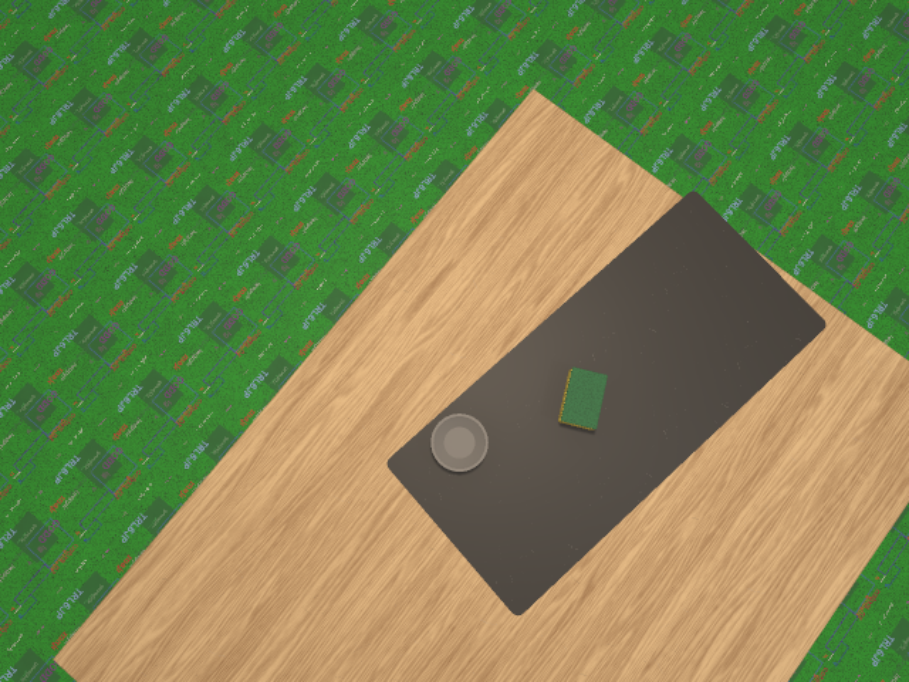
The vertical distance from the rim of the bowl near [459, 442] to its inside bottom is 0.017 m.
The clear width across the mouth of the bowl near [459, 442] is 0.079 m.
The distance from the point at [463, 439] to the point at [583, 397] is 0.194 m.
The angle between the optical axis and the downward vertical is 10 degrees.
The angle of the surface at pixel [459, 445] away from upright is 90 degrees.
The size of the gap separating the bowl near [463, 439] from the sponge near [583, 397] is 0.114 m.
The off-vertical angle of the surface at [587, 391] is 90 degrees.
